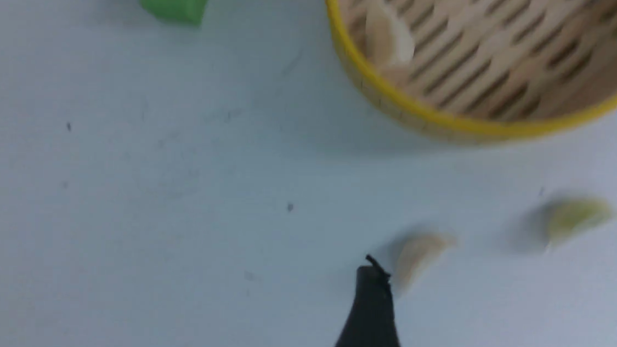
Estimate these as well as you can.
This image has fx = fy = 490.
Length of the straight line joining point 466,226 and point 576,120? Report lengths in mm. No need to be exact. Answer in JSON.
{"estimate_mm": 100}
Would point 576,120 be more than 190 millimeters from the camera in this shot? Answer in JSON.
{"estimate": true}
How far back from the lens is point 317,263? Report lengths in mm. No need to be exact. Answer in JSON.
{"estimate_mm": 348}
Depth reading at point 104,234? Report lengths in mm. No need to be exact. Answer in JSON.
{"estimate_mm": 366}
Now determine: point 81,174 or point 382,46, which is farther from the camera? Answer in JSON.
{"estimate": "point 81,174"}
Where along the depth axis is point 409,334, counting from the camera? Report lengths in mm. No need to be exact. Answer in JSON.
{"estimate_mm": 83}
How far away does point 466,226 sit from the point where this was shot? Report lengths in mm. No need to be exact. Answer in JSON.
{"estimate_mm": 338}
Judging from the image, how far is point 409,334 from point 382,46? Report lengths in mm. No need to be exact. Answer in JSON.
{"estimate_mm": 261}
